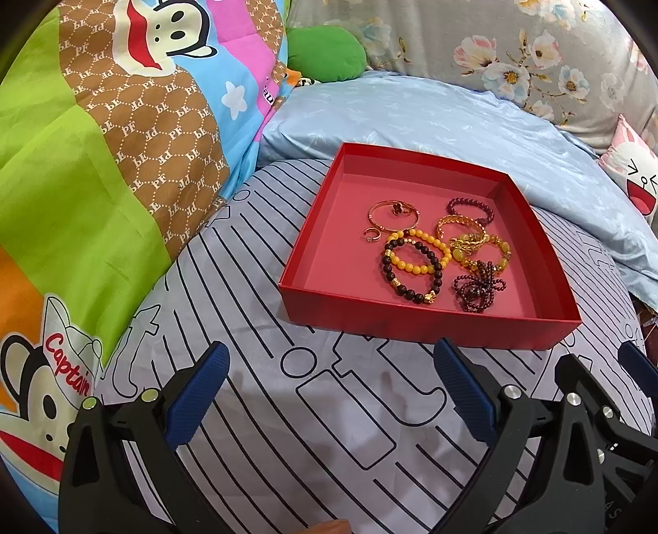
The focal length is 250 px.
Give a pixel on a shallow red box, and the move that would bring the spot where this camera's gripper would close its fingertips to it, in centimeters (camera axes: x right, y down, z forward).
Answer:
(325, 263), offset (-0.3, -3.8, 10.4)

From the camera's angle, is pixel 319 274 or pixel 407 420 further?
pixel 319 274

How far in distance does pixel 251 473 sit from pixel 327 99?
0.677 m

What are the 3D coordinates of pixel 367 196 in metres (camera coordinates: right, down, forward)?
(0.048, -0.087, 0.305)

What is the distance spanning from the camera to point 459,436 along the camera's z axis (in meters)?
0.130

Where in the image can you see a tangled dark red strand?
(477, 288)

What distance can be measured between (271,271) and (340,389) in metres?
0.122

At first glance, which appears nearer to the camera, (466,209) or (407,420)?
(407,420)

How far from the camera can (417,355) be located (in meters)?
0.175

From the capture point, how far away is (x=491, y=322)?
142mm

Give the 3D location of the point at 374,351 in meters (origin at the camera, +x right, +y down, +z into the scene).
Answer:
(0.034, 0.063, 0.180)

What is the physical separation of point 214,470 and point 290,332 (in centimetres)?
12.4

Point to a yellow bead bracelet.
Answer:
[418, 257]

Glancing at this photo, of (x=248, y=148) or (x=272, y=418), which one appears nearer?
(x=272, y=418)

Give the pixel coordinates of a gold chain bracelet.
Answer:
[461,228]

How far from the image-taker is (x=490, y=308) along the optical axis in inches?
7.71

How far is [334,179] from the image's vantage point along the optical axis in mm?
290

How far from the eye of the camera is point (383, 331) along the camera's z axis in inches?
6.89

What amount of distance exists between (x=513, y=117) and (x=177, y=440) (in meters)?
1.099

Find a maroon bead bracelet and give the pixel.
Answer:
(471, 208)

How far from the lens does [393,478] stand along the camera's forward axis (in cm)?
11.7

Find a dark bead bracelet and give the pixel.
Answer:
(411, 288)

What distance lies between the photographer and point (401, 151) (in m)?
0.301
